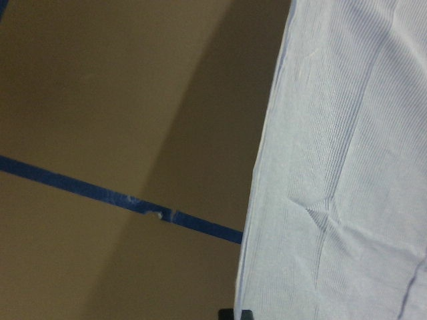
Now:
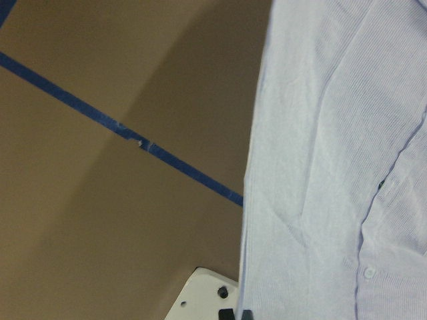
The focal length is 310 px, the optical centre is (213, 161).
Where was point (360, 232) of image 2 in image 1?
out of view
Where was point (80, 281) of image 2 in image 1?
out of view
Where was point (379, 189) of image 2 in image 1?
out of view
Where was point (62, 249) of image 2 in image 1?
out of view
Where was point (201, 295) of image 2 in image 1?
out of view
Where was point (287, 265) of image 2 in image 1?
out of view
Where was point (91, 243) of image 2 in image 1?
out of view
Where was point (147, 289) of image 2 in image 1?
out of view
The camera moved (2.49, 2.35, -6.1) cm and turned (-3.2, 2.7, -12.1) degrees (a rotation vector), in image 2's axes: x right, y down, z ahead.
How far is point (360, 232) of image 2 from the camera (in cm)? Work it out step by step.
Same point in image 1: out of view, so can't triangulate
Depth ≈ 28.3 cm
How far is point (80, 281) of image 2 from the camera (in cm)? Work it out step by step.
Same point in image 1: out of view, so can't triangulate
Depth ≈ 30.5 cm
